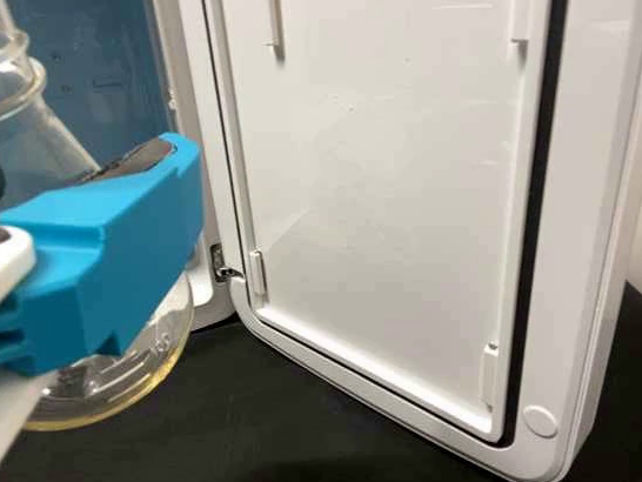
how far away is the surface at (356, 475) from the camera in this shot
[1] 55 centimeters [2] 30 centimeters [3] 17 centimeters [4] 99 centimeters
[2]
What distance separates the surface at (308, 386) from the camera?
[1] 37 centimeters [2] 58 centimeters [3] 92 centimeters
[1]
From the surface at (308, 386), how far is the surface at (599, 258)?
[1] 44 centimeters [2] 23 centimeters
[2]
How far from the camera would you say the surface at (599, 258) is?
[1] 20 centimeters [2] 14 centimeters [3] 6 centimeters [4] 9 centimeters
[1]
Could you tell me how far apart the surface at (141, 94) and the surface at (353, 313) really are?
[1] 24 centimeters [2] 36 centimeters
[2]
Depth estimate for the surface at (141, 94), please.
[1] 54 centimeters [2] 539 centimeters [3] 250 centimeters [4] 116 centimeters
[1]
Has the surface at (353, 313) got more than 46 centimeters of space between it and the camera?
[1] No [2] Yes
[1]
